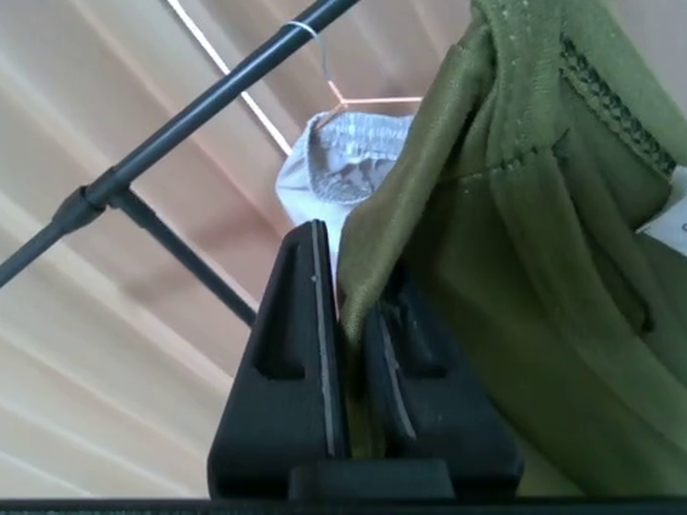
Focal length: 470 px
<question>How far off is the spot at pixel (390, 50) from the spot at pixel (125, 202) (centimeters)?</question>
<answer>~42.5 centimeters</answer>
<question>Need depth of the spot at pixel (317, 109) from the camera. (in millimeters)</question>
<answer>~680 millimeters</answer>
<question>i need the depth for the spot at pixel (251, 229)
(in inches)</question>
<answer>~31.6 inches</answer>
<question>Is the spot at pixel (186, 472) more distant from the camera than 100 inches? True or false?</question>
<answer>False</answer>
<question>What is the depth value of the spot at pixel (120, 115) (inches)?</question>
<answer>~25.5 inches</answer>
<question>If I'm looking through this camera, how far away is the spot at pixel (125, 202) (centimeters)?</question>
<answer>~45.0 centimeters</answer>
